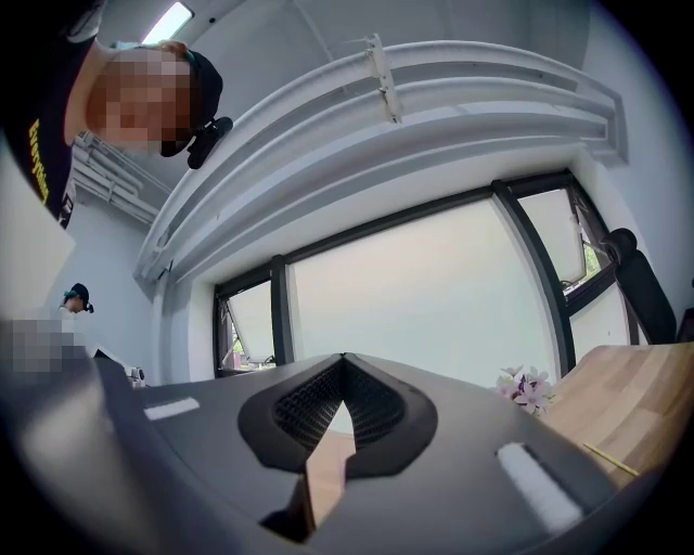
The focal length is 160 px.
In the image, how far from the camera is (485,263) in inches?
30.53

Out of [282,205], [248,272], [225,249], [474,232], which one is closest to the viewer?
[474,232]

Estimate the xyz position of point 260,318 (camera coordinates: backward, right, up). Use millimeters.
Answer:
(-1346, -762, -386)

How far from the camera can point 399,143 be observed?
75.9 centimetres

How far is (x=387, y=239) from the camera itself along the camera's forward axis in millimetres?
1039

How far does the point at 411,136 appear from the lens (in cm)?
71.7

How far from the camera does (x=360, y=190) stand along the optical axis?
790mm

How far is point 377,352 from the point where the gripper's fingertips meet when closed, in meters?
0.879

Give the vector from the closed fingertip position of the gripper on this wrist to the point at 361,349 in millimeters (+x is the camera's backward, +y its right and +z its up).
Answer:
(-805, 97, -385)

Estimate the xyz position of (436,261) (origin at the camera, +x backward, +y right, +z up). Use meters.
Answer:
(-0.886, 0.525, 0.077)

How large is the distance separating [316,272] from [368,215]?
1.758ft

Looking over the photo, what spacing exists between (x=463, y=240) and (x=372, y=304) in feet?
2.222

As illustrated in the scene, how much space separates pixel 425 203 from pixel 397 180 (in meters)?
0.318

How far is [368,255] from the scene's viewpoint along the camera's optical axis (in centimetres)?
105.8

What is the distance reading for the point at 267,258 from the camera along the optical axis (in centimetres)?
124.4

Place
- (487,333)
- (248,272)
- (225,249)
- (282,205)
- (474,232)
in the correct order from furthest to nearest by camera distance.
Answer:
(248,272) → (225,249) → (282,205) → (474,232) → (487,333)

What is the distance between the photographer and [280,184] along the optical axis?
35.62 inches

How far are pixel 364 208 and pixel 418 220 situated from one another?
368mm

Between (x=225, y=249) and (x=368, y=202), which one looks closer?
(x=368, y=202)

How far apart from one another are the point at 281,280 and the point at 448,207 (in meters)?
1.255

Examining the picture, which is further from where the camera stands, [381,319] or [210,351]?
[210,351]

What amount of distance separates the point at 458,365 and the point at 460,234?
0.750m

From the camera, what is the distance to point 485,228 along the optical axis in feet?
2.680

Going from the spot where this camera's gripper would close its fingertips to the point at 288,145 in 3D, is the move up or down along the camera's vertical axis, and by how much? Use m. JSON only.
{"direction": "up", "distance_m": 0.686}

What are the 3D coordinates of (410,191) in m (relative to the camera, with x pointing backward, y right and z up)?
(-0.830, 0.360, 0.470)

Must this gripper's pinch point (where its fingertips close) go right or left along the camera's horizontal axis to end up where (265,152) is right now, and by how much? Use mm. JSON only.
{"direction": "left", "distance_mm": 406}

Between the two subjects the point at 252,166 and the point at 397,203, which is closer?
the point at 252,166
